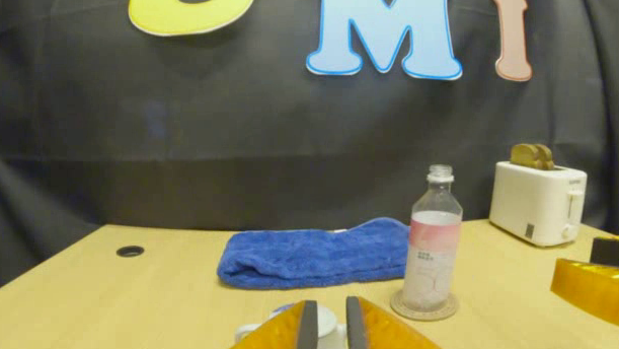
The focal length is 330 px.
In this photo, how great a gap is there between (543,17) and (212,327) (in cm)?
121.3

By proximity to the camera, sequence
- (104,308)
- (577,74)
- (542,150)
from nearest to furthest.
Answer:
(104,308), (542,150), (577,74)

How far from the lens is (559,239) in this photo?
0.499 metres

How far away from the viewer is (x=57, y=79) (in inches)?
22.33

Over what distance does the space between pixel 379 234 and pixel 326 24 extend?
529 mm

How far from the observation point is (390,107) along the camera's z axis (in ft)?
2.319

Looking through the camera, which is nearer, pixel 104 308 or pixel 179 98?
pixel 104 308

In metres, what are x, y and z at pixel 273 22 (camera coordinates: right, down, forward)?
(-0.086, -0.382, 0.649)

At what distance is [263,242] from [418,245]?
0.306m

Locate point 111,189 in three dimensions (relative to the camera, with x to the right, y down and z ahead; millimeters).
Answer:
(-464, 43, 659)

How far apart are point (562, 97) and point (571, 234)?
518 mm

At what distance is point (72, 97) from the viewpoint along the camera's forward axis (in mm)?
589

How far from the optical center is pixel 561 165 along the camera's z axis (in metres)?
0.742

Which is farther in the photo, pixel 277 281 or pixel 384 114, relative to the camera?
pixel 384 114

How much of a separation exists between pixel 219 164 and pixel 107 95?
32.2 cm

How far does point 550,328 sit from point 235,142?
2.221 ft

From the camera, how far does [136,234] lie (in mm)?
661

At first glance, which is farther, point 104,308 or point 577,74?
point 577,74

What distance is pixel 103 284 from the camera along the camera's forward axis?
1.373ft

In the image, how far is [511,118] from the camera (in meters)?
0.745

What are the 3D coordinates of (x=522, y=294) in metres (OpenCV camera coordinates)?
(0.311, 0.207, 0.374)

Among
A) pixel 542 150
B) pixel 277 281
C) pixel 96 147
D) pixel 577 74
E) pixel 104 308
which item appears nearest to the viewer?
pixel 104 308

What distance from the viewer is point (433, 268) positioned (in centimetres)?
35.5
